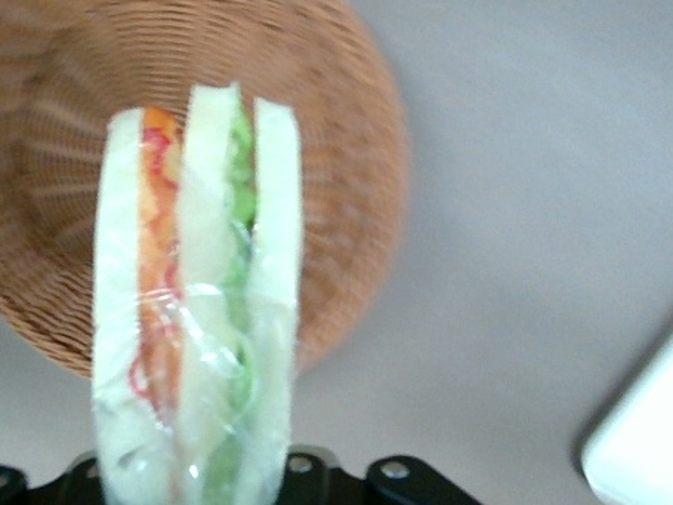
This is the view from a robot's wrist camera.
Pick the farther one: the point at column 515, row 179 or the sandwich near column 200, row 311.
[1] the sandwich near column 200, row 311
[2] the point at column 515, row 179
[2] the point at column 515, row 179
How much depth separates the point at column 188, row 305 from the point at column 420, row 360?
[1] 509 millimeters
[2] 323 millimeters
[2] 323 millimeters
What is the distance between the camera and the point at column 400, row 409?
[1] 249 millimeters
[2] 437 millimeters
[2] 437 millimeters
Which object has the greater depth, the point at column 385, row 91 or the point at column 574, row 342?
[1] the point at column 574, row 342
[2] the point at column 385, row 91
[1] the point at column 574, row 342
